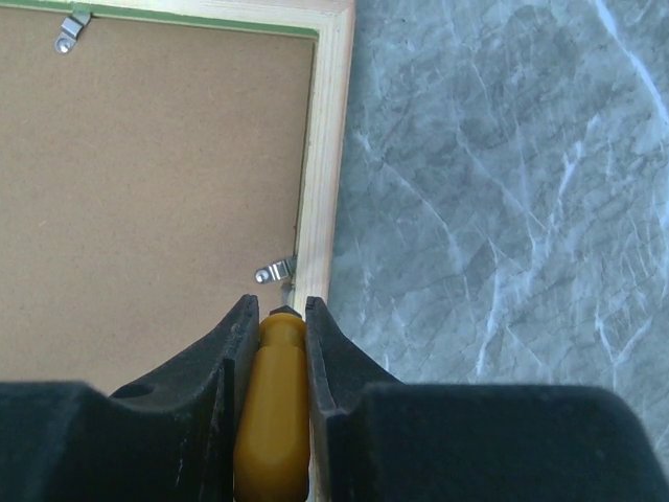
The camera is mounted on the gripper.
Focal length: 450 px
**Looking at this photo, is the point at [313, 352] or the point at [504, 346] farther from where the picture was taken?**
the point at [504, 346]

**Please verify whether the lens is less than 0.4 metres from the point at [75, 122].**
yes

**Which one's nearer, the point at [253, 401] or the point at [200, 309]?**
the point at [253, 401]

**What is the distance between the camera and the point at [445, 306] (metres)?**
0.231 metres

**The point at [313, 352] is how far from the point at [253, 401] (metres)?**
0.017 metres

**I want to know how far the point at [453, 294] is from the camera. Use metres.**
0.231 metres

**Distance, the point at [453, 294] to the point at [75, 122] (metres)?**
0.196 metres

